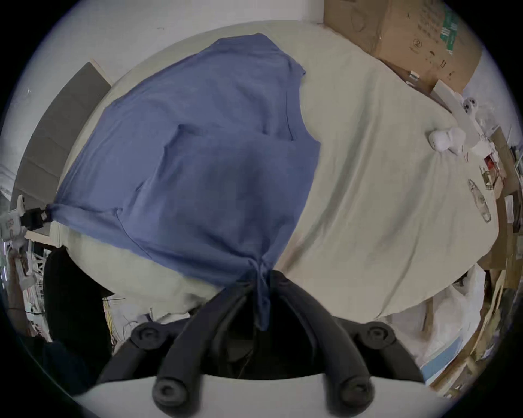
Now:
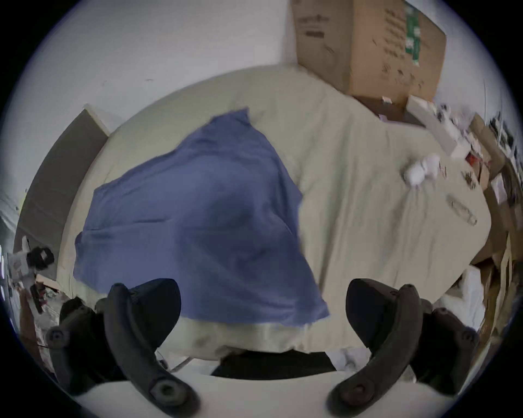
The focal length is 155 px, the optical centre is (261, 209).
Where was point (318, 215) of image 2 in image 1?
[335, 137]
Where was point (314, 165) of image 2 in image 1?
[333, 93]
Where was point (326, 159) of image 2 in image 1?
[347, 92]
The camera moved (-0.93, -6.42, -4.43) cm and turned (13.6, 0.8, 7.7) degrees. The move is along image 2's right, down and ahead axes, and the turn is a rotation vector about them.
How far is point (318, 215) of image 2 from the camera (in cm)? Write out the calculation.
Match in image 1: (335, 137)
Lens distortion: too large to triangulate
Estimated depth ≈ 21.5 cm
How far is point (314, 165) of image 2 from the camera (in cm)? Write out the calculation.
Match in image 1: (333, 93)
Lens distortion: too large to triangulate
Estimated depth ≈ 25.6 cm
